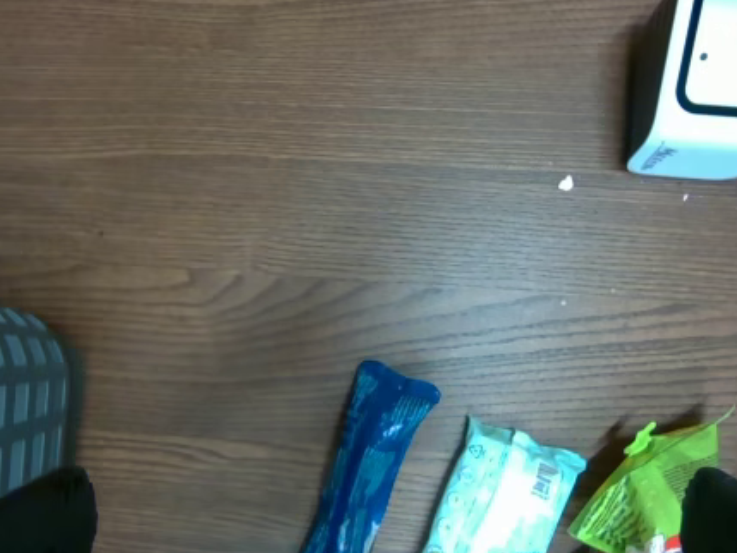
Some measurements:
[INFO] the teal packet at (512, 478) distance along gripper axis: 21 cm
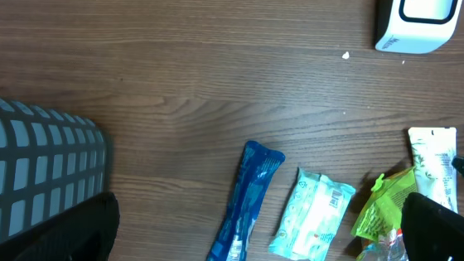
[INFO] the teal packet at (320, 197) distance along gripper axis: 21 cm
